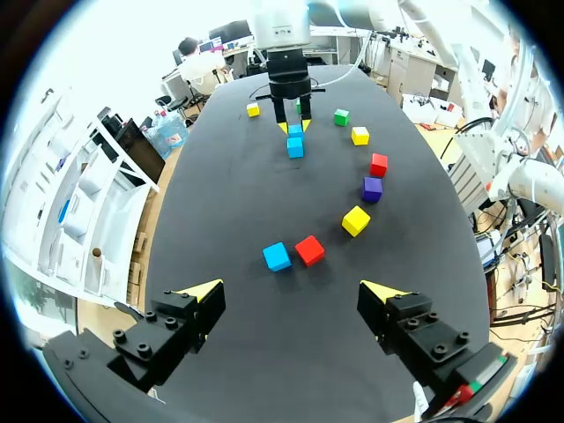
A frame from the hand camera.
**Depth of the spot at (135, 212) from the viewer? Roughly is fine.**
121 cm

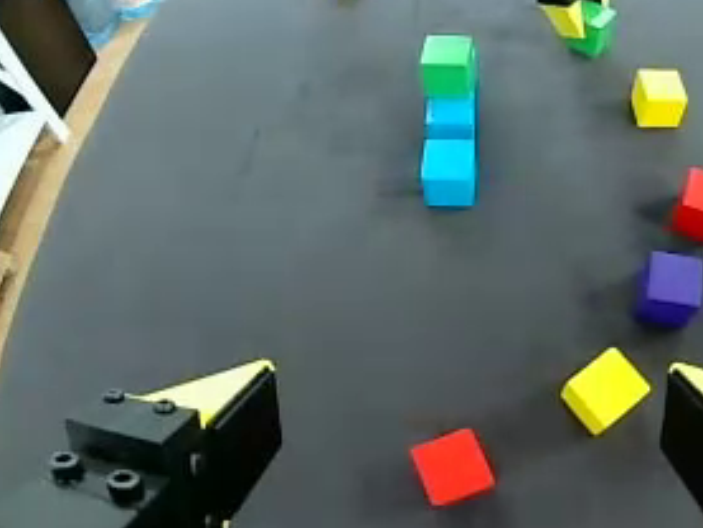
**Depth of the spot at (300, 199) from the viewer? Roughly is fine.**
36 cm

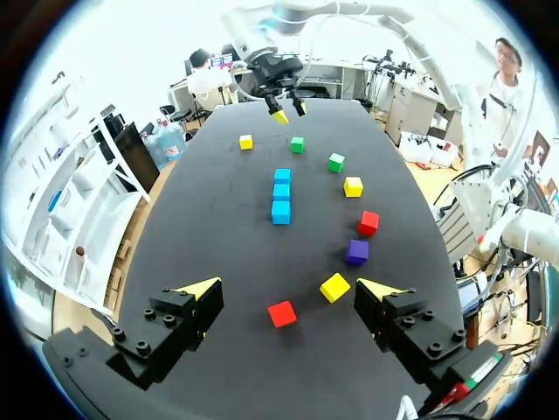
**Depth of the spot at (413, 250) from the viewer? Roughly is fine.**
29 cm

